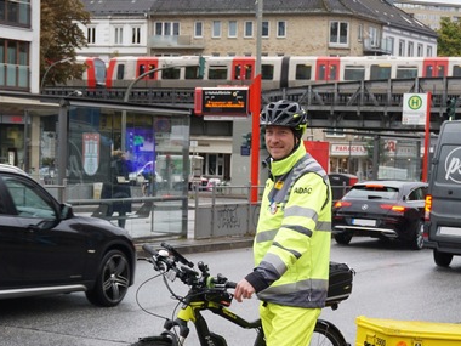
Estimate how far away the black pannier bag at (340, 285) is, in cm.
654.3
